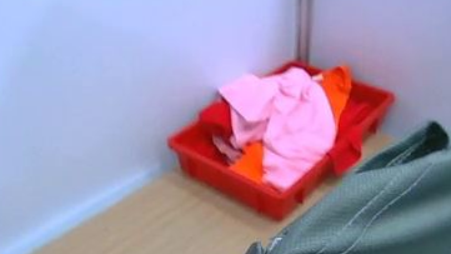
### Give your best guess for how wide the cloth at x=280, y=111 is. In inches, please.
8 inches

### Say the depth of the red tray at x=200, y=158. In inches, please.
37 inches

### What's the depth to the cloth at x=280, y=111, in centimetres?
99 centimetres

